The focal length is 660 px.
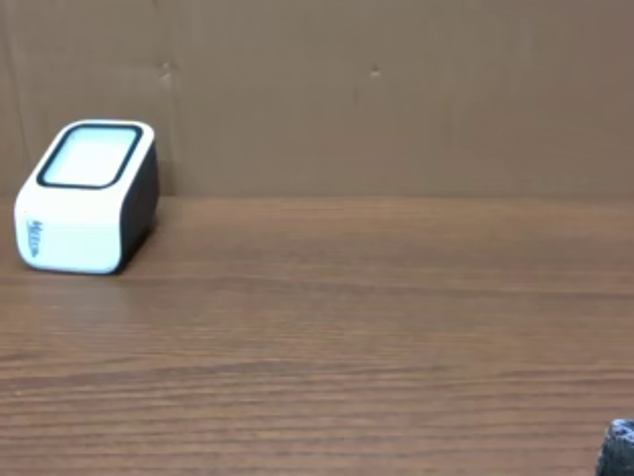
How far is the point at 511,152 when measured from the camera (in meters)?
0.613

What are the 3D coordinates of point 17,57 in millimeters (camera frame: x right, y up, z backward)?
(-281, 169, -590)

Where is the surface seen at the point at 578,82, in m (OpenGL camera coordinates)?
(0.226, 0.136, -0.581)

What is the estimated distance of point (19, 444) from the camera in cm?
34.4

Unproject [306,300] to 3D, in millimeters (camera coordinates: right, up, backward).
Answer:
(-8, -44, -471)

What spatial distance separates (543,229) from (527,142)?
3.49 inches

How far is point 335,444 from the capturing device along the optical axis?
346 millimetres

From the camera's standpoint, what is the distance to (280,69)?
58.6 cm

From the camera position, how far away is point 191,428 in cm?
35.6

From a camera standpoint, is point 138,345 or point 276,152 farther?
point 276,152

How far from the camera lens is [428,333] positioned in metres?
0.436

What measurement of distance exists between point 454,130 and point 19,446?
1.441ft

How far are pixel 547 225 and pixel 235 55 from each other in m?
0.309

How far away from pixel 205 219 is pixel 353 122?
162 millimetres

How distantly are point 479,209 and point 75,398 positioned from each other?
0.383 m

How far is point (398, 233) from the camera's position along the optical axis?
0.563 meters

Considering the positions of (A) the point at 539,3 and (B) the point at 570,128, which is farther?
(B) the point at 570,128

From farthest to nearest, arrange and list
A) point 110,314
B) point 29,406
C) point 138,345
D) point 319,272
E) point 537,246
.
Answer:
point 537,246 → point 319,272 → point 110,314 → point 138,345 → point 29,406

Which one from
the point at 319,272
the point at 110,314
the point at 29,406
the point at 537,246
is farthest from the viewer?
the point at 537,246

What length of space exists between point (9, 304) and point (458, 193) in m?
0.406

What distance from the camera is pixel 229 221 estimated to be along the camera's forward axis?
587mm

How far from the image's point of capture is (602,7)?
551mm

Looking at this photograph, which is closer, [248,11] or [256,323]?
[256,323]
